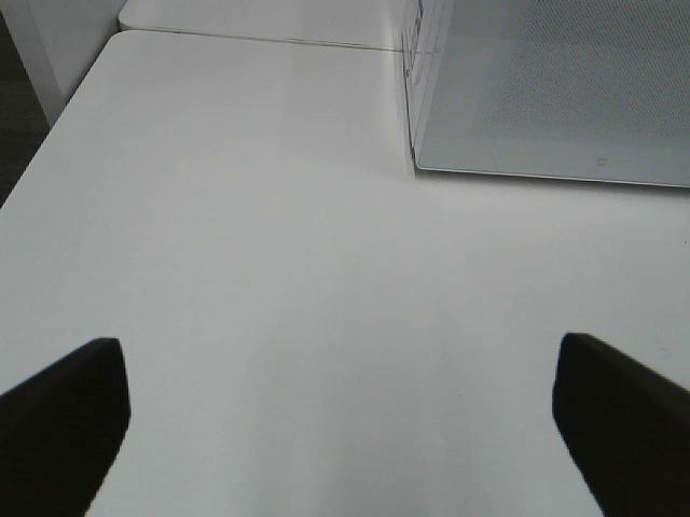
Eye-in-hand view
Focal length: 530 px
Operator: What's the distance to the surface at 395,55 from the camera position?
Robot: 0.608 m
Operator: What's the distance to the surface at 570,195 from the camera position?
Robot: 0.464 m
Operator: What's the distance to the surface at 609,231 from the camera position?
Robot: 0.438 m
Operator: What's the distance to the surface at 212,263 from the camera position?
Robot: 0.398 m
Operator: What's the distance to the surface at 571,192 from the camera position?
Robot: 0.466 m
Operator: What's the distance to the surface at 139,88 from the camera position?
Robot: 0.540 m
